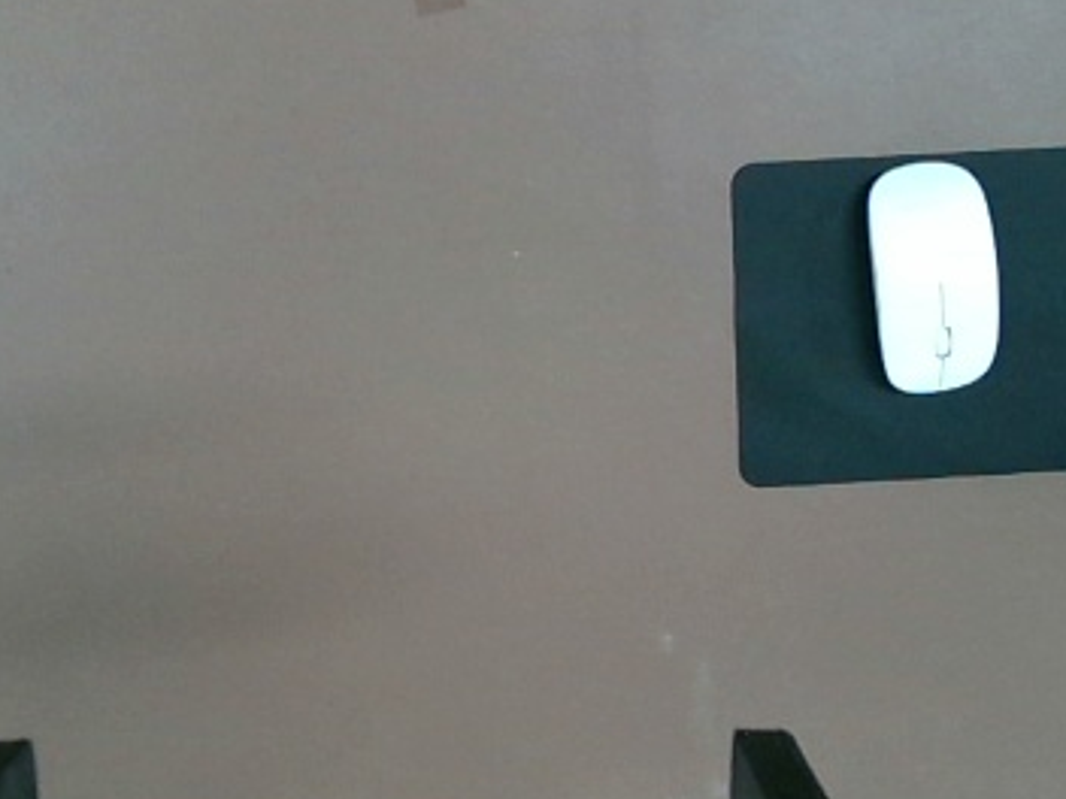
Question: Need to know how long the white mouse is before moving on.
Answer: about 4.3 inches

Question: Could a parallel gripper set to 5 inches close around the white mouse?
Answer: yes

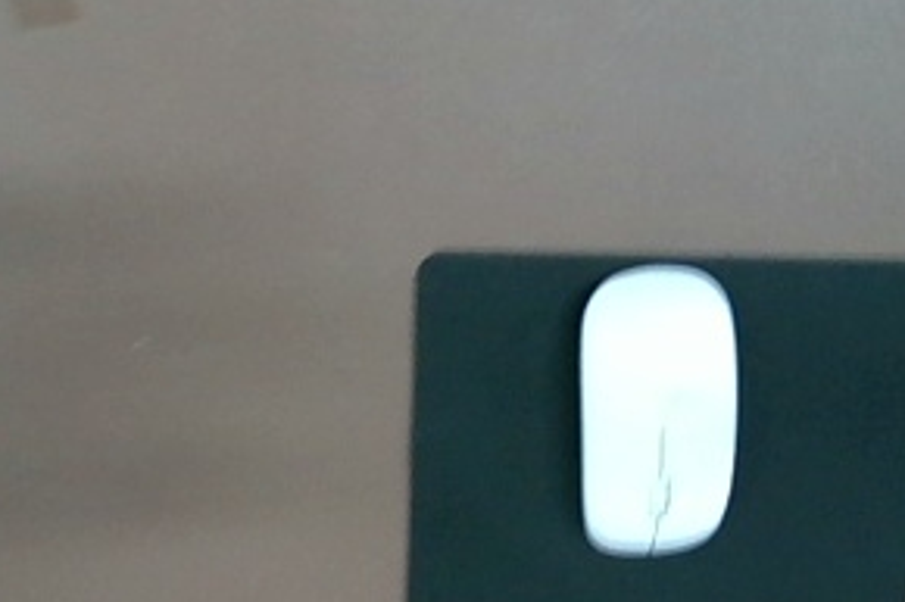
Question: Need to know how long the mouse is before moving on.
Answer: about 4.6 inches

